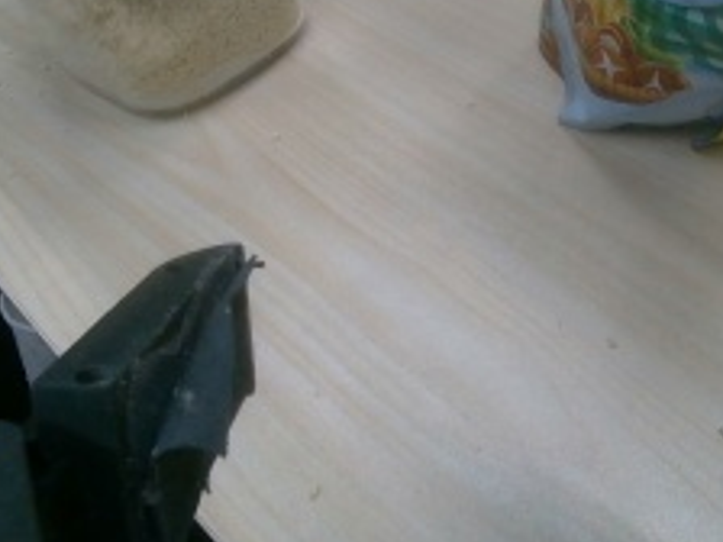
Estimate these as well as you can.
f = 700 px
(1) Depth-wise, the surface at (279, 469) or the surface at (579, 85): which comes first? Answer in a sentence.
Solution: Of the surface at (579, 85) and the surface at (279, 469), the one nearer the lens is the surface at (279, 469).
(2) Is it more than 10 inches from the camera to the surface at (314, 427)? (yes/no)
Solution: No
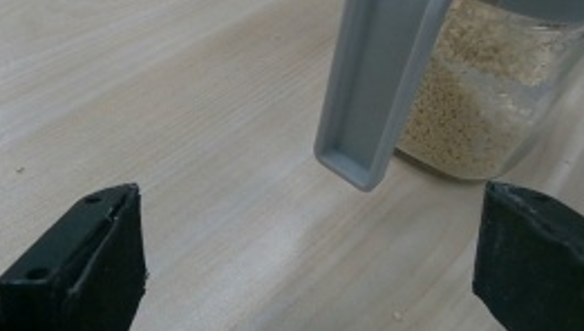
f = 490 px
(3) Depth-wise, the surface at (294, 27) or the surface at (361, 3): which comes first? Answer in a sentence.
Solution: Of the surface at (361, 3) and the surface at (294, 27), the one nearer the lens is the surface at (361, 3).
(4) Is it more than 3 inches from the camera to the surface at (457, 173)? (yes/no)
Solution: Yes
